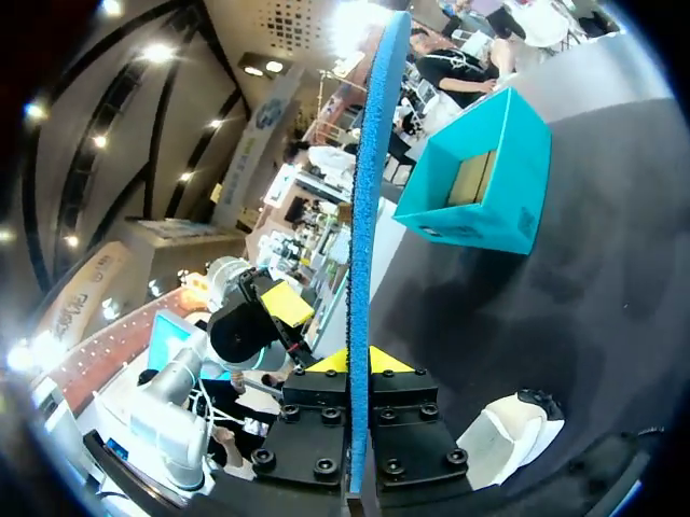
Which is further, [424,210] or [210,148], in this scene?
[210,148]

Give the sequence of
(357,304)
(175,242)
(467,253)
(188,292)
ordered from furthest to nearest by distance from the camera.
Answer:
(175,242) > (188,292) > (467,253) > (357,304)

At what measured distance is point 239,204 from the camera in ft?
20.38

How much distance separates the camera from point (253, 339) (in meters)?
0.24

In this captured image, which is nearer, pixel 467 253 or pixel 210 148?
pixel 467 253

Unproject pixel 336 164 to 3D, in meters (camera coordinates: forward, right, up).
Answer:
(1.661, -0.187, 0.795)

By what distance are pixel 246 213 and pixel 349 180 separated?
5.83 m

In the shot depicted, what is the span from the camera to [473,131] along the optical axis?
0.46m

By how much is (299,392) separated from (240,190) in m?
7.40

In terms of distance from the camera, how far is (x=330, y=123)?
5.36m

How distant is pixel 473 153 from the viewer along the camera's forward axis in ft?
1.81

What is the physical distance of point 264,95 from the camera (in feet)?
15.73

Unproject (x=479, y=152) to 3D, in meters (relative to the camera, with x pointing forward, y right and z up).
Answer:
(0.535, 0.344, 0.327)

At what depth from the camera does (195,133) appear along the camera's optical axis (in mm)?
3943

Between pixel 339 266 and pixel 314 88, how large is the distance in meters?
5.99

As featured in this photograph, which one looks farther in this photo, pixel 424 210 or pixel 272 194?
pixel 272 194

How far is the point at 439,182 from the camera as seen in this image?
0.63 m

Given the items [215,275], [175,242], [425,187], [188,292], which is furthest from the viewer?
[175,242]

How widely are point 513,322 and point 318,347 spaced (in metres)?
1.21

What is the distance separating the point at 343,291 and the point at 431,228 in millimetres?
904

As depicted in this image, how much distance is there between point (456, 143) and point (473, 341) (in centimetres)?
53.7

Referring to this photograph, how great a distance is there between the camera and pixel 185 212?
5.23m

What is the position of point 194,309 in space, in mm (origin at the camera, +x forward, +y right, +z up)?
(3606, -3337, -901)
